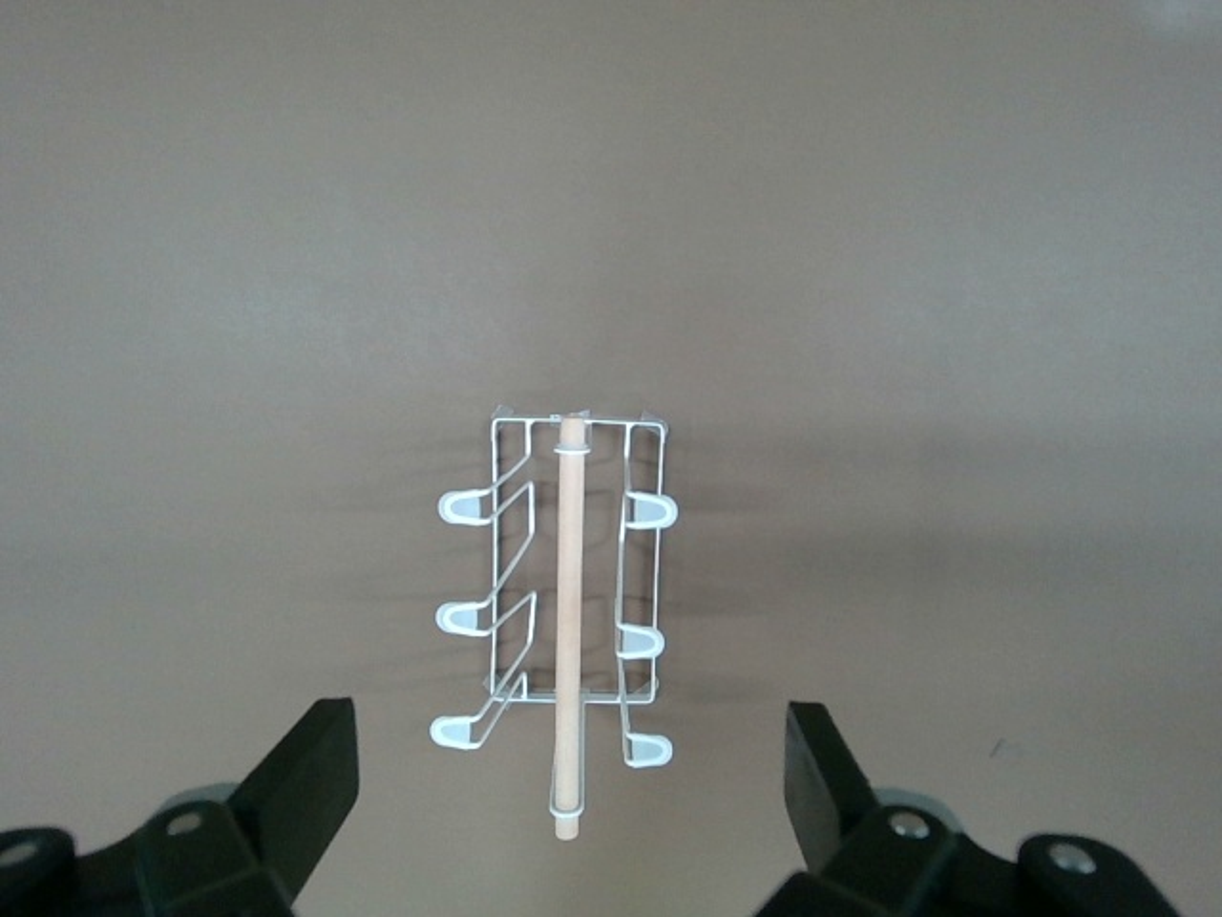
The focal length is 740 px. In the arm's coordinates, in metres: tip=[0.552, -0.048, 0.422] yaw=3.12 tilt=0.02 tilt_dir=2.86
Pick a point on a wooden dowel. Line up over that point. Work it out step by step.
Wooden dowel: at (569, 507)
Where the gripper would land: (593, 496)
Offset right in the picture ≈ -0.010 m
Offset up in the picture ≈ 0.017 m
Picture right, in the arm's axes = (cos(yaw), sin(yaw)) = (cos(3.12), sin(3.12)) = (-1.000, 0.022)
Picture up, in the arm's axes = (-sin(yaw), cos(yaw)) = (-0.022, -1.000)
Move = offset right * picture right + offset up * picture up = -0.010 * (-1.000, 0.022) + 0.017 * (-0.022, -1.000) = (0.010, -0.017) m
Target = tip + move = (0.552, -0.048) + (0.010, -0.017) = (0.562, -0.065) m
Distance to move = sqrt(0.010^2 + (-0.017)^2) = 0.01972 m
Lined up already (within 0.02 m)? 0.01972 < 0.02, so yes
